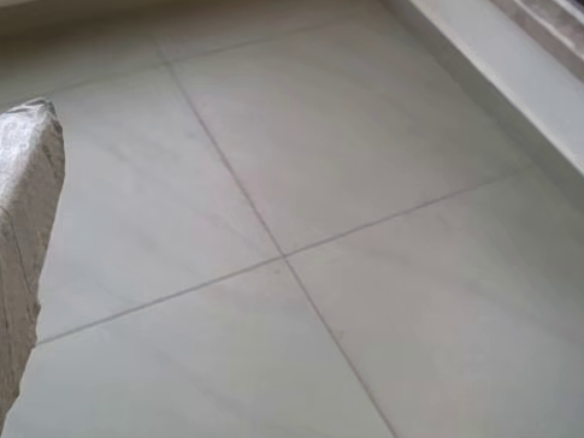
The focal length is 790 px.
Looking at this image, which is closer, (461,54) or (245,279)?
(245,279)

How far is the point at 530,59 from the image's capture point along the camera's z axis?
1.55 metres

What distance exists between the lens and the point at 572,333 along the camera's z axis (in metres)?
1.38

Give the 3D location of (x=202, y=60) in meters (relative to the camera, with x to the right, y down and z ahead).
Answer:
(-0.203, -0.354, 1.735)

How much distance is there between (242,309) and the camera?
133.6cm

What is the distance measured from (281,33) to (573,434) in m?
1.07

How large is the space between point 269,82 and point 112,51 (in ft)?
1.17

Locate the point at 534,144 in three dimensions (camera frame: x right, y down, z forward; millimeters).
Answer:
(495, -152, 1620)

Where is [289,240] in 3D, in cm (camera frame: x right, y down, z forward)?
(-0.8, 3.9, 144.1)

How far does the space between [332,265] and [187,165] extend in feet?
1.17

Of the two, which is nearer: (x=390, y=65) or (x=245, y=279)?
(x=245, y=279)

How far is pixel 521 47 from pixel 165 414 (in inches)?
38.62

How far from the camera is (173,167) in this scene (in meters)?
1.52

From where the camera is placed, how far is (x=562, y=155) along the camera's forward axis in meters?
1.56

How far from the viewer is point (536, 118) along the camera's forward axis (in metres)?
1.59

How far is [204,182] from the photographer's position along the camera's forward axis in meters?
1.51

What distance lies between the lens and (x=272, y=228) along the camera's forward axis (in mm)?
1458

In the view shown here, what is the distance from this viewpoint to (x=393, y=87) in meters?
1.75

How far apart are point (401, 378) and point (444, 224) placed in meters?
0.35

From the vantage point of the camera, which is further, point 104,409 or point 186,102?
point 186,102

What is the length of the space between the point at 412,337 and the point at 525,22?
0.65m
